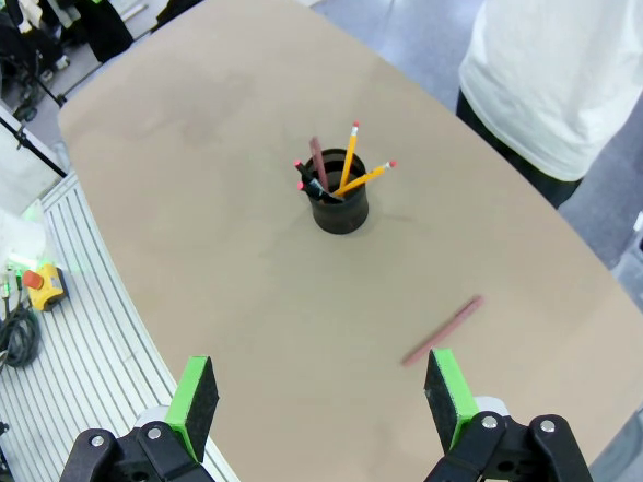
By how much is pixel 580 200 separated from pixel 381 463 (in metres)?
1.513

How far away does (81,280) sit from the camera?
0.771 m

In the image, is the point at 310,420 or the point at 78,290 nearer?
the point at 310,420

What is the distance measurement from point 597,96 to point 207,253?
0.665 metres

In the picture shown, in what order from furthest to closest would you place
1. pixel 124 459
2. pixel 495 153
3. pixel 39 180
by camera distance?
pixel 39 180
pixel 495 153
pixel 124 459

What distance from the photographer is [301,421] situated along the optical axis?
0.486 metres

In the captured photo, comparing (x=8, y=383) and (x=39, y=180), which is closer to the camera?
(x=8, y=383)

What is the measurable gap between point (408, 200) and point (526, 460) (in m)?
0.510

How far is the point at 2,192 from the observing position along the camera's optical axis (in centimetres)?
113.1

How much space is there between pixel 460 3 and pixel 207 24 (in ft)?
6.256

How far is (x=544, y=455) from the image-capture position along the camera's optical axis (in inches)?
3.08

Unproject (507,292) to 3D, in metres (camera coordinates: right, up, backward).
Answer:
(0.257, -0.070, -0.504)

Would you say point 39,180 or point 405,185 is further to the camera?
point 39,180

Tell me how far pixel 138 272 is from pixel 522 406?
1.991ft

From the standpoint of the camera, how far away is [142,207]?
0.642 m

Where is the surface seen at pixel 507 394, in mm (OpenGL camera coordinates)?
(246, -200, -457)

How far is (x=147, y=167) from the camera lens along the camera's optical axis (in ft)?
2.202

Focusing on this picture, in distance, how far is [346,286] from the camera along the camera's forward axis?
543 millimetres

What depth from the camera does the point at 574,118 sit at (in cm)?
54.6

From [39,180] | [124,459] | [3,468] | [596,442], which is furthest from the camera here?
[39,180]

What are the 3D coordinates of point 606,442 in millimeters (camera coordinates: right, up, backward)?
(402, -279, -402)

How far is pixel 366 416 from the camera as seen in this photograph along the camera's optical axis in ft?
1.564

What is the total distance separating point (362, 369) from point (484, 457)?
0.432 meters
